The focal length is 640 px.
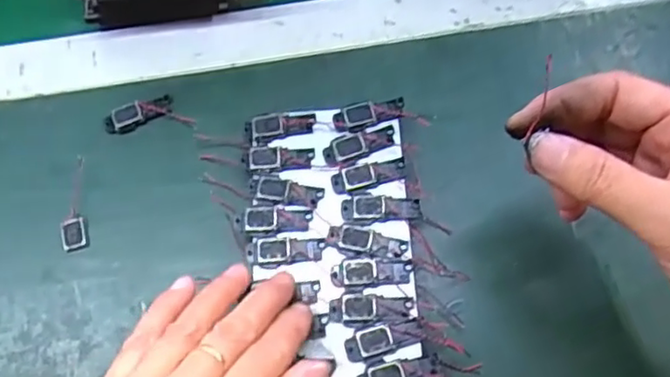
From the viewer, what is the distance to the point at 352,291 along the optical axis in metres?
0.319

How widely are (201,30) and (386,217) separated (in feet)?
0.561

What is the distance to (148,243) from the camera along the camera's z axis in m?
0.350

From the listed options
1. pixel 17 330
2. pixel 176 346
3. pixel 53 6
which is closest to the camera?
pixel 176 346

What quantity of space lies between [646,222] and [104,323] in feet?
0.852

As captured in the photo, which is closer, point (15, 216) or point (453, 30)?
point (15, 216)

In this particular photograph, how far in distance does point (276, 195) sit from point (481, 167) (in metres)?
0.114

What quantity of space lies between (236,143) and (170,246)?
0.068 m

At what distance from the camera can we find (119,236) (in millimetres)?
351

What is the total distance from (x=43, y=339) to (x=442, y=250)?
0.213 metres

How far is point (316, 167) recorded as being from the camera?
13.64 inches

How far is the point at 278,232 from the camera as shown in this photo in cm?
33.1

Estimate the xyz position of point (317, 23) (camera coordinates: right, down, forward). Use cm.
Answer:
(-1.1, -10.2, 40.0)

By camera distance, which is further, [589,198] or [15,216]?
[15,216]

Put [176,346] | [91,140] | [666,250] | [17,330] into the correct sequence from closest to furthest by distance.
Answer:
[666,250] → [176,346] → [17,330] → [91,140]

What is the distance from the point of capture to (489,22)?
39.3 centimetres

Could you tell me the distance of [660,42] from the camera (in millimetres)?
378

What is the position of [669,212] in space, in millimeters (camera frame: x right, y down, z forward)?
(123, 9, 236)

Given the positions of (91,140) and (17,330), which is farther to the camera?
(91,140)

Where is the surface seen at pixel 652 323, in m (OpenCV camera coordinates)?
(0.158, 0.067, 0.320)

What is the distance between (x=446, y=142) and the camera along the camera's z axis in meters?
0.358

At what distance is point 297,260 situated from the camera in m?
0.327

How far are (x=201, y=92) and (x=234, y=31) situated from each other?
4.6cm
